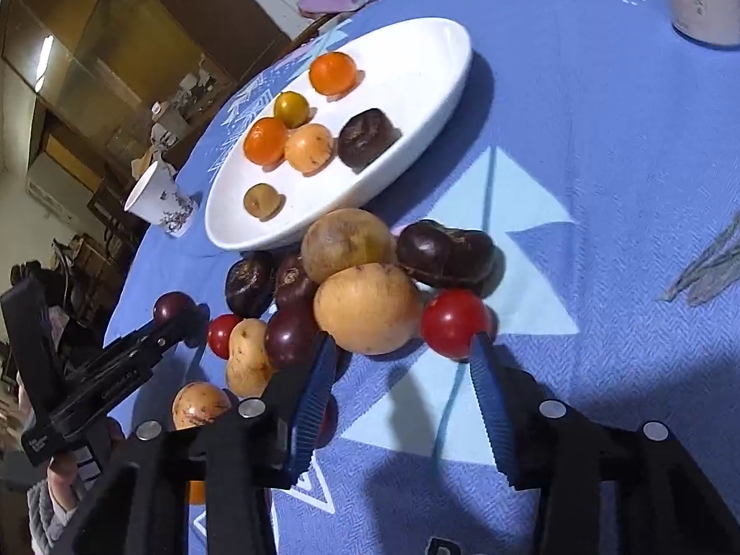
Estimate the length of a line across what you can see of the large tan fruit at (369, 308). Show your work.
True span ≈ 3.9 cm
Edges: (349, 268), (391, 352)
Span in the image = √((391 − 349)² + (352 − 268)²) = 94 px
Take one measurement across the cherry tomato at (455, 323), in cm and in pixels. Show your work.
True span ≈ 2.7 cm
Edges: (429, 346), (483, 301)
Span in the image = √((483 − 429)² + (346 − 301)²) = 70 px
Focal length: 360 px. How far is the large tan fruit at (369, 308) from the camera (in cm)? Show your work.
Distance = focal length × true span ÷ span in the image = 360 × 3.9 ÷ 94 = 14.9 cm
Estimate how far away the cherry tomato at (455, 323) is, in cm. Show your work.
Distance = focal length × true span ÷ span in the image = 360 × 2.7 ÷ 70 = 13.9 cm
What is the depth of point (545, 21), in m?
0.242
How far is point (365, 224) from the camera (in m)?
0.163
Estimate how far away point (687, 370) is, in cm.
9.3
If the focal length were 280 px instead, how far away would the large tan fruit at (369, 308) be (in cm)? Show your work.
Distance = focal length × true span ÷ span in the image = 280 × 3.9 ÷ 94 = 11.6 cm
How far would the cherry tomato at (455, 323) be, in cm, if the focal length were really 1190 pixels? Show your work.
Distance = focal length × true span ÷ span in the image = 1190 × 2.7 ÷ 70 = 45.9 cm
